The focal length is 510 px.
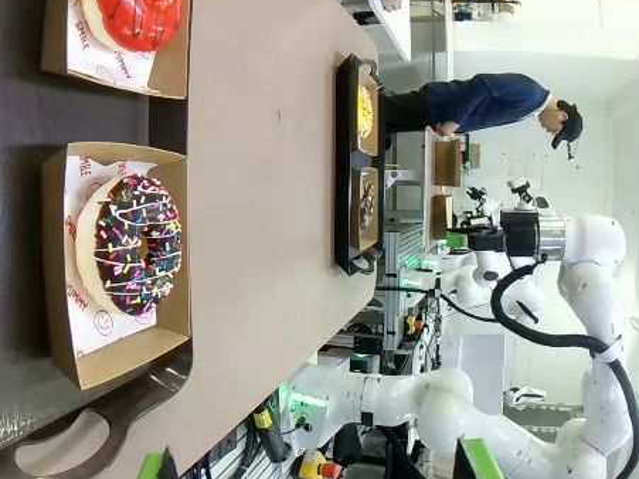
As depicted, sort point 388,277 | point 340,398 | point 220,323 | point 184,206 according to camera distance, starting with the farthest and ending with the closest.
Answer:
point 388,277
point 340,398
point 220,323
point 184,206

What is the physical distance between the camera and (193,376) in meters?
0.460

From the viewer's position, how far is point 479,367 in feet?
8.635

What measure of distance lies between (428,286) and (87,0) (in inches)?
103.16

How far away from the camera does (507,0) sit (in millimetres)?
4050

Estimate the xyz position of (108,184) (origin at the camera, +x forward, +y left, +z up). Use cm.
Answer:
(30.3, 13.2, 3.6)

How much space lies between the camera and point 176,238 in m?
0.358

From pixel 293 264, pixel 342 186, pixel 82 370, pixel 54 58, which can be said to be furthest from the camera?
pixel 342 186

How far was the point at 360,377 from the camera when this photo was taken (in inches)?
42.12

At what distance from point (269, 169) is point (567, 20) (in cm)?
434.2

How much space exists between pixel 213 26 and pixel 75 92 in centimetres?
20.5

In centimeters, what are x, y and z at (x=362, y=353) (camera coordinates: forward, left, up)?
(269.3, -22.7, -60.9)

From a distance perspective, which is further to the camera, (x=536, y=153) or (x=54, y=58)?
(x=536, y=153)

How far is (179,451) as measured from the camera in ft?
1.414

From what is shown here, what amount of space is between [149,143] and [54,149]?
0.101 m

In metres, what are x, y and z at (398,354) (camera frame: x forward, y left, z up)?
(2.738, -0.434, -0.630)

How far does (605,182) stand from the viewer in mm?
4273

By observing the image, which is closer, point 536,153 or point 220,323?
point 220,323

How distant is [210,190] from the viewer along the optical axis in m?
0.487

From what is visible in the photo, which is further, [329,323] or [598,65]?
[598,65]

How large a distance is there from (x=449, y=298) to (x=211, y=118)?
100.31 inches

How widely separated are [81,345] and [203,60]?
28.4cm

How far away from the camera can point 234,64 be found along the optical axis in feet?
1.692
